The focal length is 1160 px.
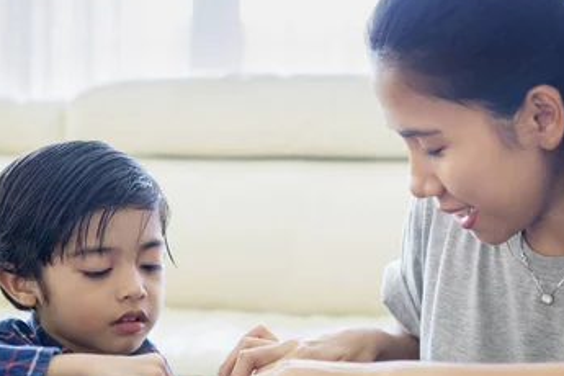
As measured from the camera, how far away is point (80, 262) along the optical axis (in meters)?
1.27

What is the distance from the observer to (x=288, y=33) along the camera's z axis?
3.34 metres

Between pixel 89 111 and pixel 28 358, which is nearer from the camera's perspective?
pixel 28 358

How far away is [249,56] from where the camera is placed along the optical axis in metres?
3.36

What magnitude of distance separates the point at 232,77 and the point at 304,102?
0.20 m

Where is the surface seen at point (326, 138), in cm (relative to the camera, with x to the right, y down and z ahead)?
(11, -12, 275)

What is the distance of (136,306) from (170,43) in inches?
86.3

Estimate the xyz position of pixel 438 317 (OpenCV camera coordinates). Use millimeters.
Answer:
(176, 146, 1295)

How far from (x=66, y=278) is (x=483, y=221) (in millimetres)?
461

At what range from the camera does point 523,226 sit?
3.81ft

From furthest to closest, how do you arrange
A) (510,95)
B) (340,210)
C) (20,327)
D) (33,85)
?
(33,85) > (340,210) > (20,327) > (510,95)

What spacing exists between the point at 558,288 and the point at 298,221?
56.7 inches

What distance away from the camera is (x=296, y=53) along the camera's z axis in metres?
3.33

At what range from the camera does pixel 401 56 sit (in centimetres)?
108

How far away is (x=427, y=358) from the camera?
130 centimetres

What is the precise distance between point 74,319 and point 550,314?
1.69 feet

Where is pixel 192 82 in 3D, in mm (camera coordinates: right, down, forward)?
(-220, -258, 2835)

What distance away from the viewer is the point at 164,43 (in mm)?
3378

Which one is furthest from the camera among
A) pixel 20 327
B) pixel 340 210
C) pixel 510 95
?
pixel 340 210

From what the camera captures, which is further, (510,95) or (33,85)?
(33,85)

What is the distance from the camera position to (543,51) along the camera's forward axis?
1075 millimetres

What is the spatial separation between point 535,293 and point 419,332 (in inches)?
8.1
